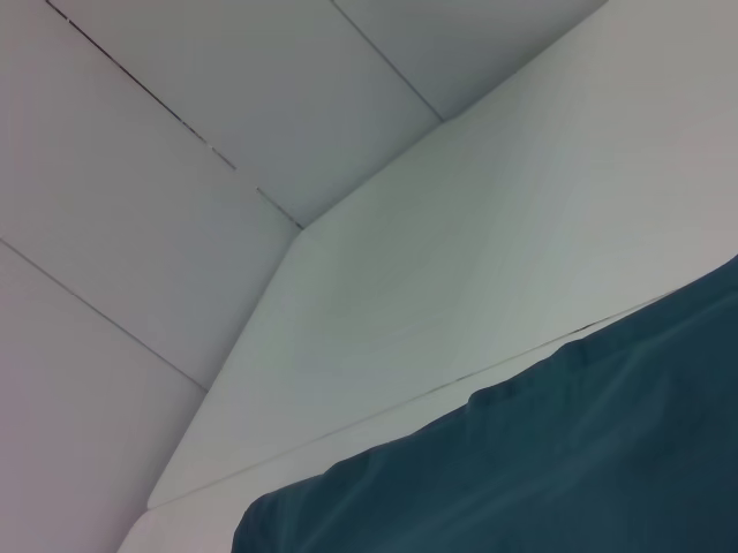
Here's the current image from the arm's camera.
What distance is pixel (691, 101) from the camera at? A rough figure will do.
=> ~57 cm.
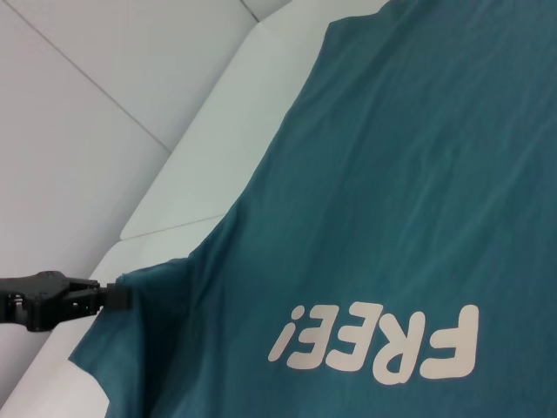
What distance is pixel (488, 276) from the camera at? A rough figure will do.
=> ~33 cm.
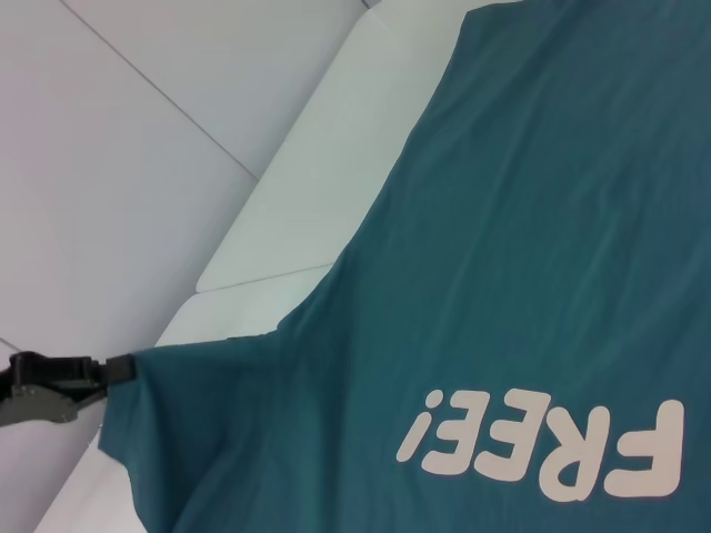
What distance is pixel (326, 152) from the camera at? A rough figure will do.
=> ~88 cm.
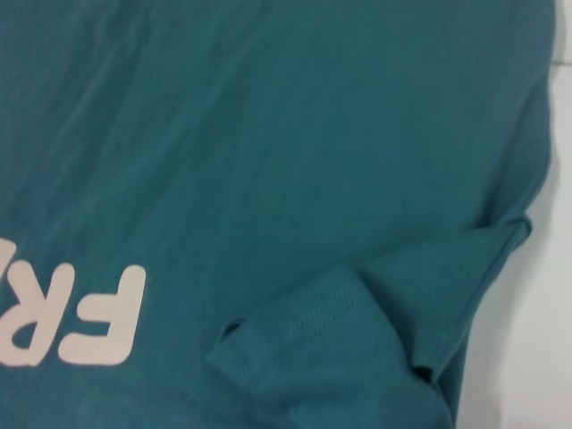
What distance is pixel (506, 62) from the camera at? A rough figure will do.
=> ~29 cm.
